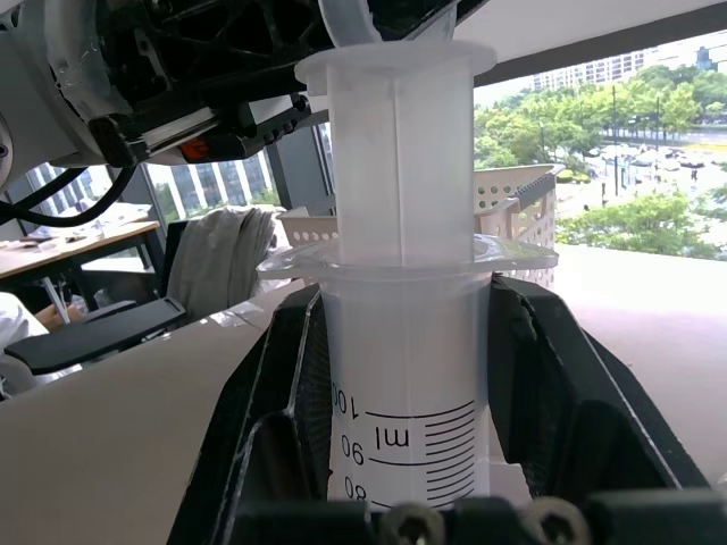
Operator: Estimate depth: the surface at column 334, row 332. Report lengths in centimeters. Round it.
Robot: about 9 centimeters
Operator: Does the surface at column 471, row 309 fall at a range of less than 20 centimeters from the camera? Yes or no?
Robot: yes
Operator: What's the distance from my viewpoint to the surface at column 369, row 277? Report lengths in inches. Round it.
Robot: about 3 inches
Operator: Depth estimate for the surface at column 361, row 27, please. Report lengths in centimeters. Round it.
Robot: about 8 centimeters
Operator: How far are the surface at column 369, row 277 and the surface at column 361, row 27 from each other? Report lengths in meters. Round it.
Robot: about 0.05 meters
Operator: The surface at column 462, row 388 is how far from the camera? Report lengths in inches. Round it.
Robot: about 3 inches
